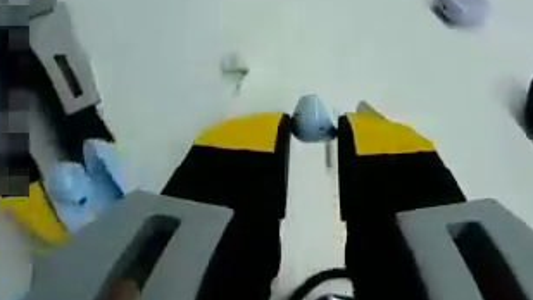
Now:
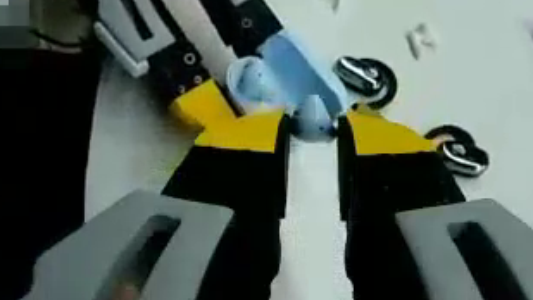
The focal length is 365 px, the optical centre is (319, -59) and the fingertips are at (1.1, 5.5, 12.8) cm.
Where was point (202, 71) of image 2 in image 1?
[37, 178]
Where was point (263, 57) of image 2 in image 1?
[85, 166]
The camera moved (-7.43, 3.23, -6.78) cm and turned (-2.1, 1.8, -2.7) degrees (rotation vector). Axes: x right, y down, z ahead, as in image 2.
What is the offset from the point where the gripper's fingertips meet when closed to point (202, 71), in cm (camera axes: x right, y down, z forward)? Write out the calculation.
Match in image 1: (37, 178)
Lens distortion: too large to triangulate
Estimated depth ≈ 14.8 cm
Right of the camera ≈ -5.2 cm
Down from the camera ≈ 5.7 cm
From the fingertips = (right, down, depth) - fingertips = (-5.2, 5.7, 14.8) - (1.1, 5.5, 12.8) = (-6.3, 0.2, 2.0) cm
Would closing now pinch that exact spot? no
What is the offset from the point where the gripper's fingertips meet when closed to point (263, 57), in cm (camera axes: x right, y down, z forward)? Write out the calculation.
Match in image 1: (85, 166)
Lens distortion: too large to triangulate
Estimated depth ≈ 15.9 cm
Right of the camera ≈ -2.6 cm
Down from the camera ≈ 5.3 cm
From the fingertips = (right, down, depth) - fingertips = (-2.6, 5.3, 15.9) - (1.1, 5.5, 12.8) = (-3.7, -0.2, 3.1) cm
Would closing now pinch that exact spot? no
